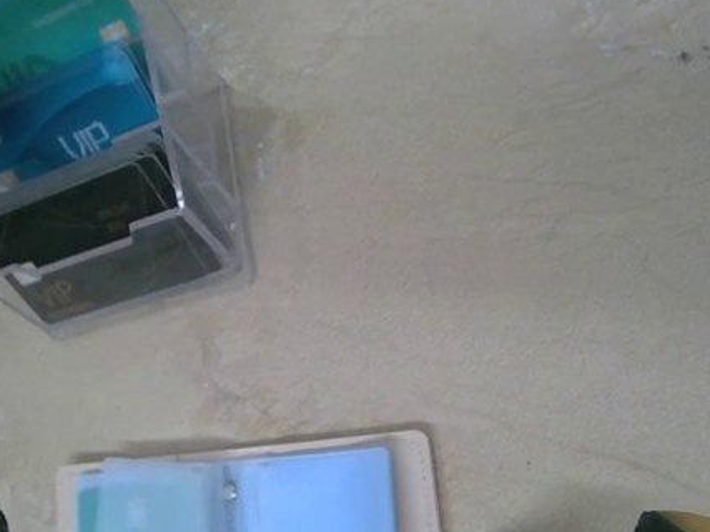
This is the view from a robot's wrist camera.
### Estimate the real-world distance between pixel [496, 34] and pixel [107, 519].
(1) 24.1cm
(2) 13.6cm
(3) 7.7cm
1

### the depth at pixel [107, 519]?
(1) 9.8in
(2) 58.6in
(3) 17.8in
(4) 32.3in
1

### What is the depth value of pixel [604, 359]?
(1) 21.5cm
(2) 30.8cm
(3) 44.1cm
1

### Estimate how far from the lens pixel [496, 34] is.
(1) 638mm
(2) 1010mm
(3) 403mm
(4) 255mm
4

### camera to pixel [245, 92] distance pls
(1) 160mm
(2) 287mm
2

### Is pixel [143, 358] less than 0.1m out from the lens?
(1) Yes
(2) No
2

